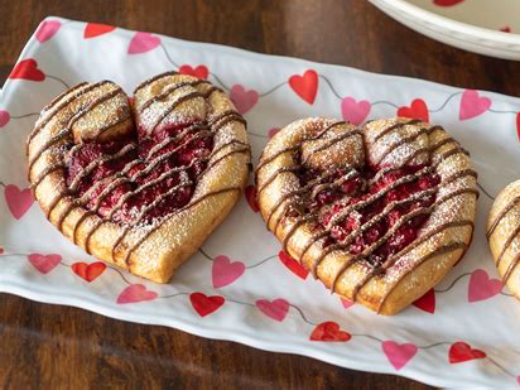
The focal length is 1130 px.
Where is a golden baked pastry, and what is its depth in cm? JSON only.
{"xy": [140, 168], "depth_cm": 51.6}
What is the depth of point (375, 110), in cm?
56.4
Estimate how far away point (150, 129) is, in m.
0.532
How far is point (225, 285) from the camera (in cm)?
50.3
